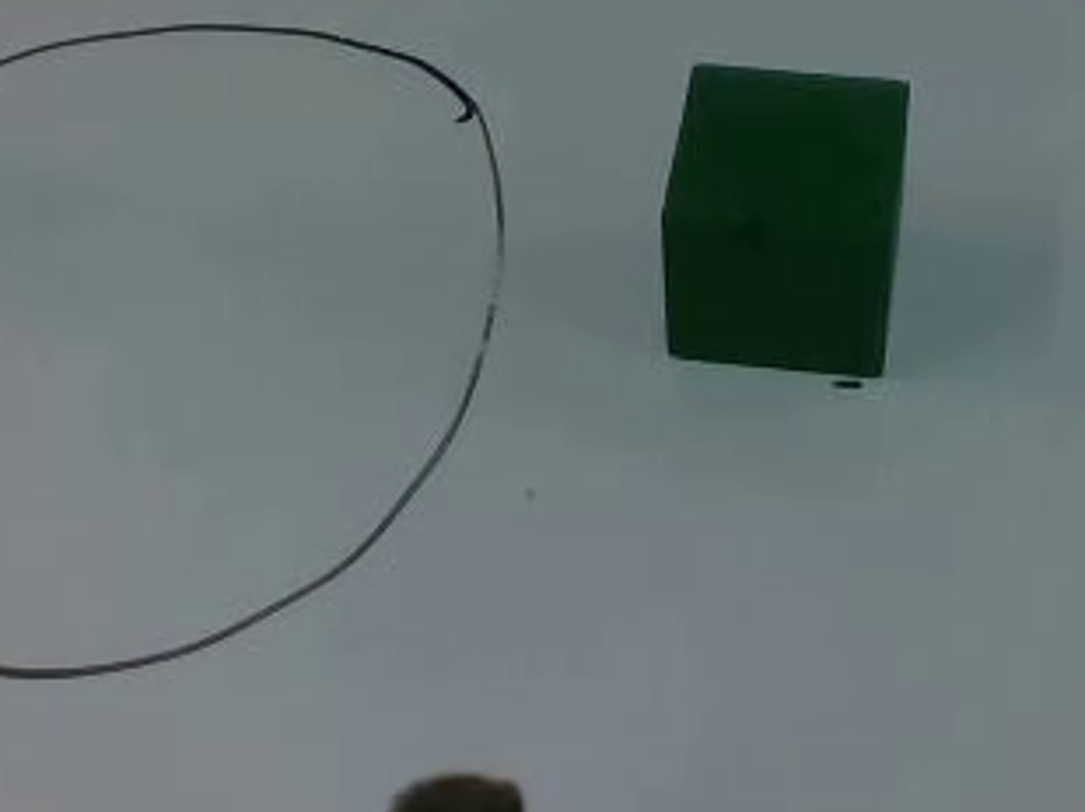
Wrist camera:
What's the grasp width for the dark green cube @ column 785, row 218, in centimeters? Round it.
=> My estimate is 5cm.
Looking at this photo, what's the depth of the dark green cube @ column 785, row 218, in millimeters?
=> Roughly 451mm from the viewpoint.
